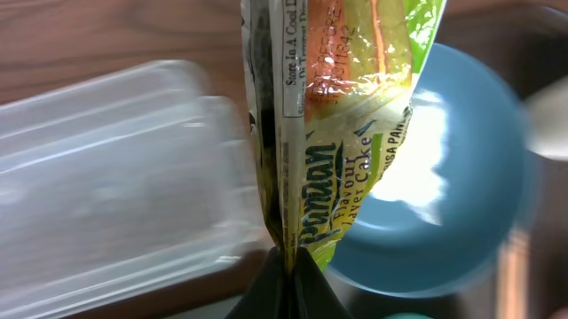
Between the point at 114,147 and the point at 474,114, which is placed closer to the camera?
the point at 474,114

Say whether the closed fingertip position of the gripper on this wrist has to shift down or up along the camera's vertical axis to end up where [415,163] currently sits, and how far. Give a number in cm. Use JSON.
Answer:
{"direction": "up", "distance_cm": 3.1}

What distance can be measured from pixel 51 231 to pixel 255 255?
7.80 inches

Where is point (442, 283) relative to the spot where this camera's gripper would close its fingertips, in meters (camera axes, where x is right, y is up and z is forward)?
(0.121, -0.061, 0.125)

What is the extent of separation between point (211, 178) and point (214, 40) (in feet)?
0.45

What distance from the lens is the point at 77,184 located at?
0.909 feet

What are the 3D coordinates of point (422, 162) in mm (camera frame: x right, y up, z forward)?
(126, -2, 266)

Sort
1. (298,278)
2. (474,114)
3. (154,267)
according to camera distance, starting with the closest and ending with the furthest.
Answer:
(298,278), (474,114), (154,267)

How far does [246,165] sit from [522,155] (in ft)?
0.75

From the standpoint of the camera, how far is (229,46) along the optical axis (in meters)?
0.28

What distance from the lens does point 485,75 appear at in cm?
22.7

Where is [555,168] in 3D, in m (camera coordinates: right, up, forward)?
(0.251, -0.008, 0.266)

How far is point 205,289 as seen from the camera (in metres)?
0.27

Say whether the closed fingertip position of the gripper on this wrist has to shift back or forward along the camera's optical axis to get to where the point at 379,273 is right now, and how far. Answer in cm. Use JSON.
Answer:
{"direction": "forward", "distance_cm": 13.6}

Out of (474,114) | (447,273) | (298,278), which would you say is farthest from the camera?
(474,114)

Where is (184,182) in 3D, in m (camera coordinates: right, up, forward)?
(-0.097, -0.022, 0.275)

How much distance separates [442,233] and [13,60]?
448 millimetres

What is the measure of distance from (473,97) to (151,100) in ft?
0.96

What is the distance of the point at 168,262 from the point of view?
268 mm

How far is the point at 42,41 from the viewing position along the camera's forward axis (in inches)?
11.45

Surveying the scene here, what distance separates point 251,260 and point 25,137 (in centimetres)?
25.4

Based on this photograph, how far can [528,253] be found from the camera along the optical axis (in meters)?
0.26

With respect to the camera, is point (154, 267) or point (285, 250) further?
point (154, 267)

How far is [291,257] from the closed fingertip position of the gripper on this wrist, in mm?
16

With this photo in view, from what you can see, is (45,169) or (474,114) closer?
(474,114)

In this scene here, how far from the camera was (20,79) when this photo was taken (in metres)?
0.29

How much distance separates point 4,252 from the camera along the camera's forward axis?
10.76 inches
